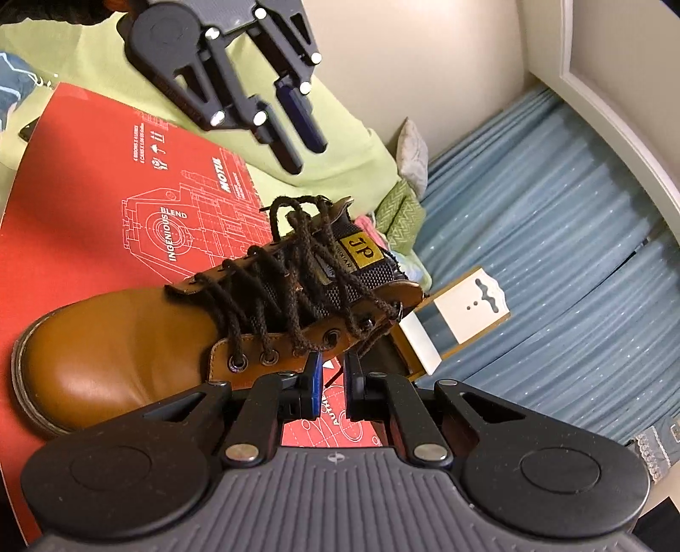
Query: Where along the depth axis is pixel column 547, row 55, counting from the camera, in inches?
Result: 56.7 in
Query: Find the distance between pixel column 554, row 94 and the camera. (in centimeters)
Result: 179.0 cm
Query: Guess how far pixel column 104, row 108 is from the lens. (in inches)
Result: 11.6 in
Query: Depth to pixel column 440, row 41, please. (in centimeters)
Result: 136.9 cm
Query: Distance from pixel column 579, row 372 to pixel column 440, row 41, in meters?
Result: 2.395 m
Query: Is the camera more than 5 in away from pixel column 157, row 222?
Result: yep
